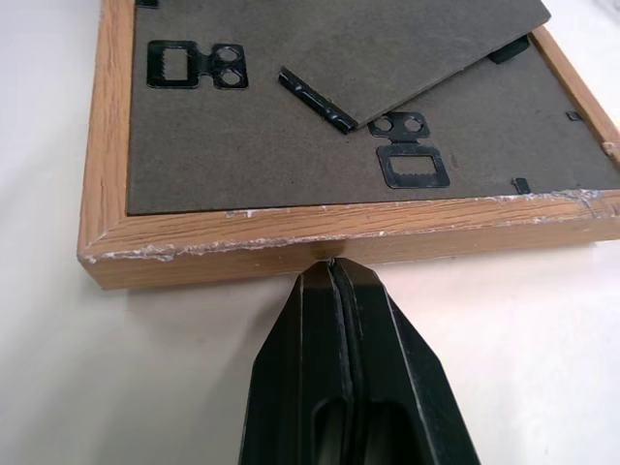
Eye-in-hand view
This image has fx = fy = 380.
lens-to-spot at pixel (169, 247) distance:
8.2 cm
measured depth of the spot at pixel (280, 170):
9.9 cm
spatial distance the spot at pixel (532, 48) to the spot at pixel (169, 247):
16.4 cm
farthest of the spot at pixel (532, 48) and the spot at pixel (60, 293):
the spot at pixel (532, 48)
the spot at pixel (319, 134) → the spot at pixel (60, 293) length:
8.3 cm
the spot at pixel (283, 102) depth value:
11.2 cm
